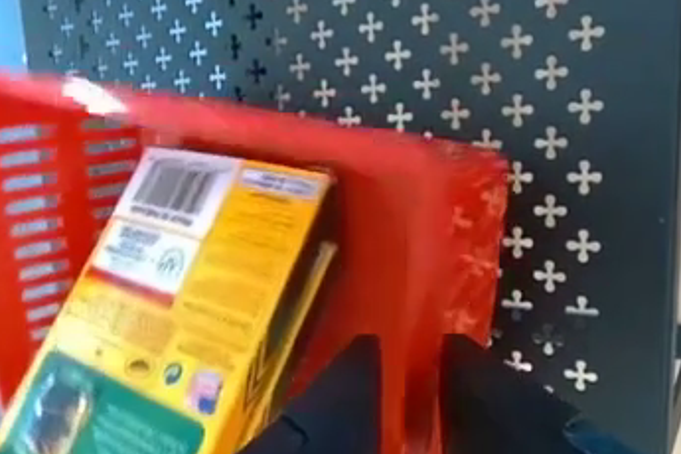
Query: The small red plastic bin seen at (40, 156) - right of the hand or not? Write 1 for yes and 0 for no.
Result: 0
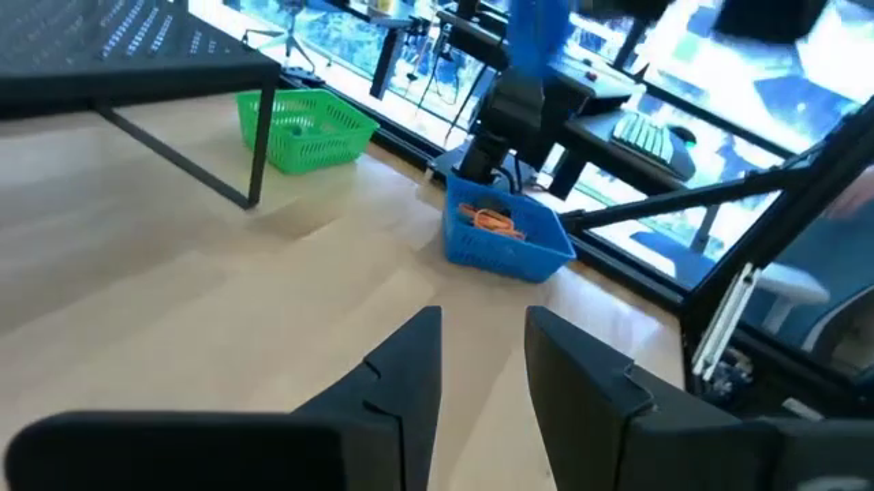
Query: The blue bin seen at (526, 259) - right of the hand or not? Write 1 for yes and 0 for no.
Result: 1
